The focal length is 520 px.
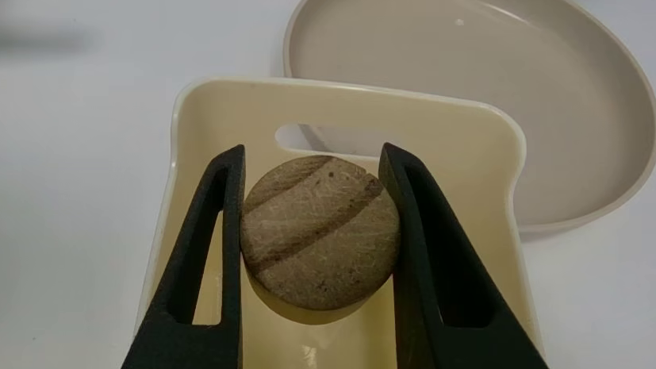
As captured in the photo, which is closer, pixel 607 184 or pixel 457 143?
pixel 457 143

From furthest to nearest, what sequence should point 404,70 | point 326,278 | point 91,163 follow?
point 404,70
point 91,163
point 326,278

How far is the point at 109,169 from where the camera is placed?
260 mm

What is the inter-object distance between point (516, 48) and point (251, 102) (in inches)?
10.31

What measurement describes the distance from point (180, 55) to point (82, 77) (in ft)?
0.199

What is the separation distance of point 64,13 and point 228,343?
0.322m

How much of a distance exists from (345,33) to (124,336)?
0.227 meters

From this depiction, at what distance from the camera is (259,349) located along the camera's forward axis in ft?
0.725

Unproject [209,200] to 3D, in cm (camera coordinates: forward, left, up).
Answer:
(10.2, 2.4, -0.3)

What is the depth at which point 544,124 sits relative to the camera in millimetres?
324

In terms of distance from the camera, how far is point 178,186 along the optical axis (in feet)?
0.472

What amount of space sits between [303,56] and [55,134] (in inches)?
5.82

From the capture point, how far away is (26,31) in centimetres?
30.4

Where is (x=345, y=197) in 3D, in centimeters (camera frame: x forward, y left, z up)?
(10.4, -0.3, -0.3)

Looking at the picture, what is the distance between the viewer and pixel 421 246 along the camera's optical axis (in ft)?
0.301

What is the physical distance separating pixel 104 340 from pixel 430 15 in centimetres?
29.1

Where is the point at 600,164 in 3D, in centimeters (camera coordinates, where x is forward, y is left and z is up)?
(30.6, -15.0, 1.1)

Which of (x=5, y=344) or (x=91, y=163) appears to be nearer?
(x=5, y=344)

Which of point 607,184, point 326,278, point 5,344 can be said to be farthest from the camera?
point 607,184

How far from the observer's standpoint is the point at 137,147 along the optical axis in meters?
0.271

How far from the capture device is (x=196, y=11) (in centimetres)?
33.8

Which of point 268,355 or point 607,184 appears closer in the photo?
point 268,355

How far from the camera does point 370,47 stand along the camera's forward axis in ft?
1.111
